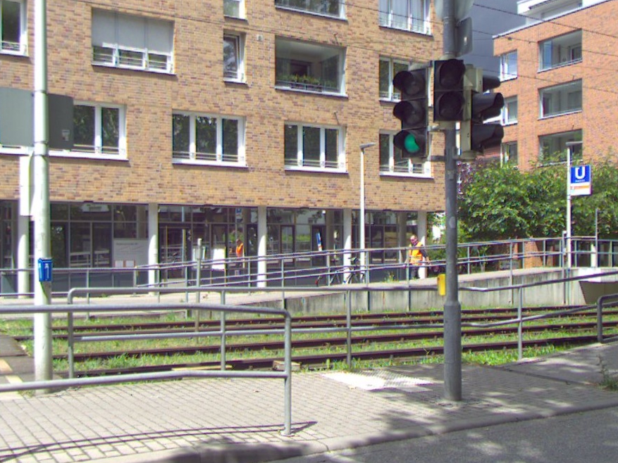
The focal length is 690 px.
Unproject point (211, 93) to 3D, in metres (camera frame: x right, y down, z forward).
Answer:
(-3.27, -4.41, 22.97)

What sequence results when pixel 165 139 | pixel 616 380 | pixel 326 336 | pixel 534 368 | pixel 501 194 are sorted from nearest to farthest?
1. pixel 616 380
2. pixel 534 368
3. pixel 326 336
4. pixel 165 139
5. pixel 501 194

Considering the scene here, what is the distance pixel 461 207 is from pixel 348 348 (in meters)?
23.0

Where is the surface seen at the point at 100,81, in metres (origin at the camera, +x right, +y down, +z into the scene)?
(-6.41, -4.42, 20.83)

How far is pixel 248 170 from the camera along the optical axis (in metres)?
23.7

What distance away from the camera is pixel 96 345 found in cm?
962

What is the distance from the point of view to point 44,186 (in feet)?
20.1

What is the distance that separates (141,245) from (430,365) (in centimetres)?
1607

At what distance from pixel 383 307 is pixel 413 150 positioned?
9.53 meters

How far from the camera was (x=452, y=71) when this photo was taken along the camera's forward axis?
20.8 feet

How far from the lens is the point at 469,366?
8204 millimetres

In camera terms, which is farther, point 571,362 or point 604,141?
point 604,141

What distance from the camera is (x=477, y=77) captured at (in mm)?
6755

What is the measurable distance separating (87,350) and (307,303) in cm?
809

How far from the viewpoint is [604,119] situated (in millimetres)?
39629

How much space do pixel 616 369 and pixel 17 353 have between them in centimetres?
701

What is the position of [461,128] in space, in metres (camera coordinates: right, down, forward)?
(1.35, -0.89, 6.37)

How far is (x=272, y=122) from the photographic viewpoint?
24.3m

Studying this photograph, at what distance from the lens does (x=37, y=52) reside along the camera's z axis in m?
6.12

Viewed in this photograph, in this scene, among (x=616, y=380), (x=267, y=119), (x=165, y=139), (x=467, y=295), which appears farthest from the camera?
(x=267, y=119)

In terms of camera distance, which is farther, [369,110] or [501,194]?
[501,194]

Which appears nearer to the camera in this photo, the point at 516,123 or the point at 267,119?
the point at 267,119

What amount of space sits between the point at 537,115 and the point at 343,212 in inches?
859
